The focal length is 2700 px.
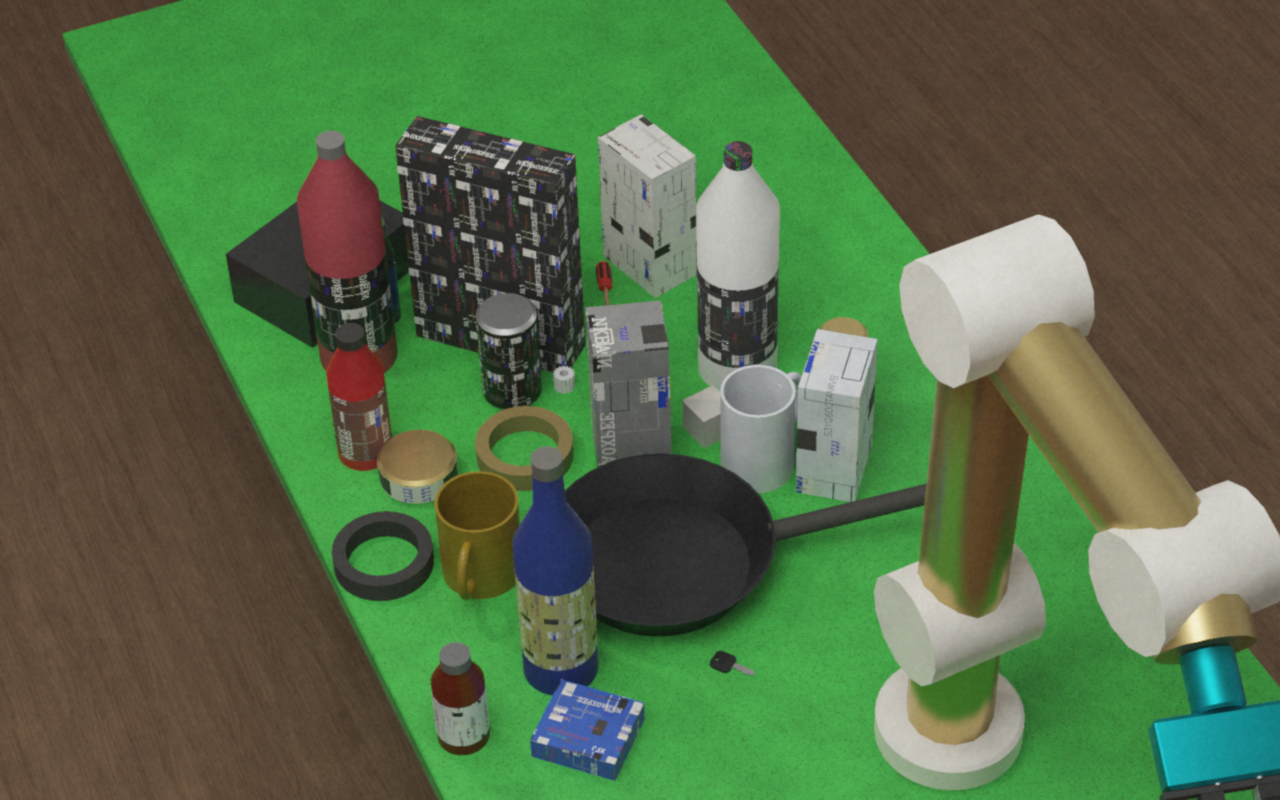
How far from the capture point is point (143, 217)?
4497 millimetres

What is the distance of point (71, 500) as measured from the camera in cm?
403.6

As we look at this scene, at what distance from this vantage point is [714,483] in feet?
9.347

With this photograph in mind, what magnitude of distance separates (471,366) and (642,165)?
29.6 centimetres

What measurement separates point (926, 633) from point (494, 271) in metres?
0.737

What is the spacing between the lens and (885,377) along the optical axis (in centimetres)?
299.8

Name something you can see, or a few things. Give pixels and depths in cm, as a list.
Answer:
- bottle (737, 269): 285.6 cm

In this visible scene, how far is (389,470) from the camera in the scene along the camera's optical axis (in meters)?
2.865

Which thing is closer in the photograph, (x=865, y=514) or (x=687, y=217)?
(x=865, y=514)

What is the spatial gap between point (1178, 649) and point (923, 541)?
1.045ft

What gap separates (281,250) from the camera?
3.060 m

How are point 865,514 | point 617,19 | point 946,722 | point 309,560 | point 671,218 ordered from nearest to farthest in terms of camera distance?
1. point 946,722
2. point 865,514
3. point 671,218
4. point 617,19
5. point 309,560

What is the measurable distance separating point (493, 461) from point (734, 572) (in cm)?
29.4

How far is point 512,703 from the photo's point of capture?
2.681 m

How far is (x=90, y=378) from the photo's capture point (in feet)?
13.855

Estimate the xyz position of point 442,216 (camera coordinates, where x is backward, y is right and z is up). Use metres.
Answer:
(-2.913, -0.213, 0.198)

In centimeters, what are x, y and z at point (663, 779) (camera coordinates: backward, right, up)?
(-260.9, 2.3, -36.7)

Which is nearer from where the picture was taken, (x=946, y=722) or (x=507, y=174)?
(x=946, y=722)
